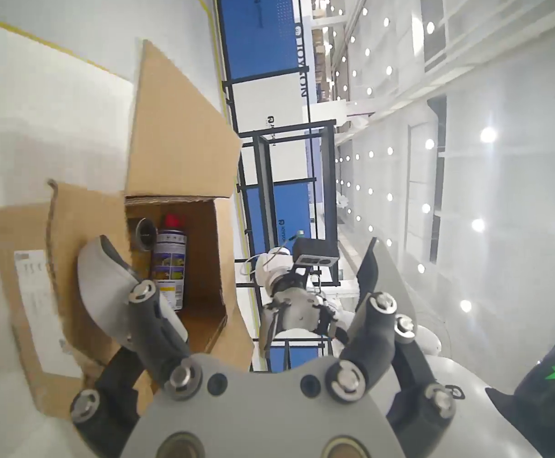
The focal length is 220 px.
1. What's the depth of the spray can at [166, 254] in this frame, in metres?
0.408 metres or so.
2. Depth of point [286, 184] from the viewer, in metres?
3.103 metres or so.
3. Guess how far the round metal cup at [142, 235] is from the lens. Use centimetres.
I'd say 31.4 centimetres.
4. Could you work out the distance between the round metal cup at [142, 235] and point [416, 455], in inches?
~14.1 inches
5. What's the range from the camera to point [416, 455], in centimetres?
The depth is 5.4 centimetres.
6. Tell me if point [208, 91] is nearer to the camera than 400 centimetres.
Yes.
